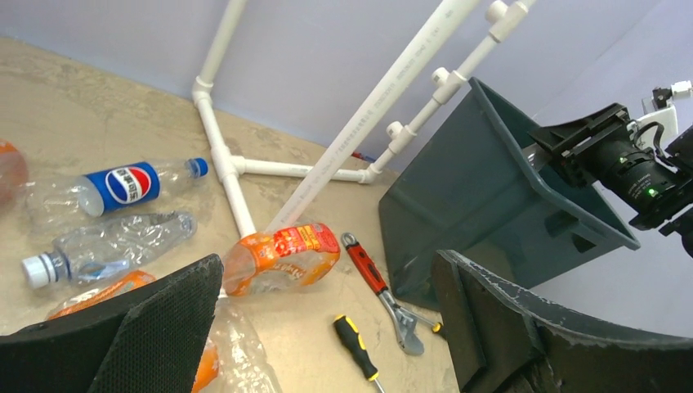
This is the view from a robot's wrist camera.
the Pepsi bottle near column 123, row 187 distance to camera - 17 inches.
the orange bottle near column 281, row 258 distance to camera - 17 inches.
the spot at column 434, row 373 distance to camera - 24 inches.
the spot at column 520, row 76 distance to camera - 34 inches.
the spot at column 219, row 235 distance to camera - 21 inches.
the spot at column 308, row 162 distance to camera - 31 inches.
